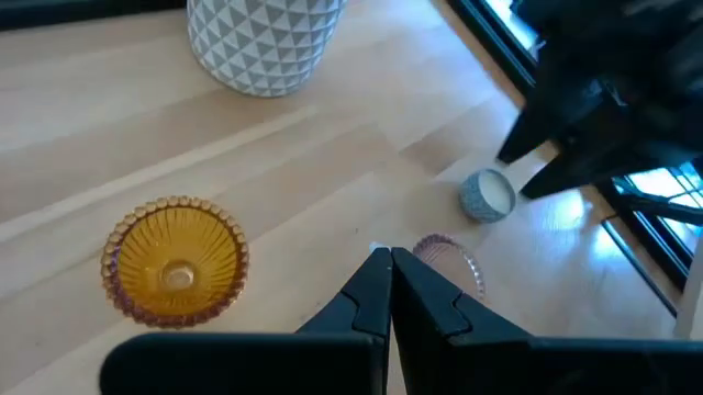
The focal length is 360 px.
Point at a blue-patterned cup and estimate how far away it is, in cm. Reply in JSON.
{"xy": [487, 193], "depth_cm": 39.4}
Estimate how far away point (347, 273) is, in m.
0.320
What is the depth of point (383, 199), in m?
0.372
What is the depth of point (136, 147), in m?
0.283
